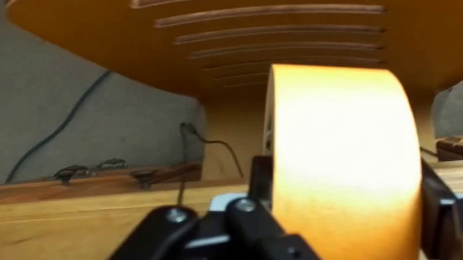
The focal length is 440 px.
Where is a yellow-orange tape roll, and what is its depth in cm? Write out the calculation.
Pixel: (346, 169)
Opposite edges: (273, 171), (420, 171)
Span in pixels = 420 - 273 = 147 px
Actual span ≈ 4.8 cm
Distance = focal length * actual span / span in pixels = 440 * 4.8 / 147 = 14.4 cm
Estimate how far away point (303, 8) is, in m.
0.372
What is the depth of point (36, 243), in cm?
39.2
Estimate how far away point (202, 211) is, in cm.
36.2
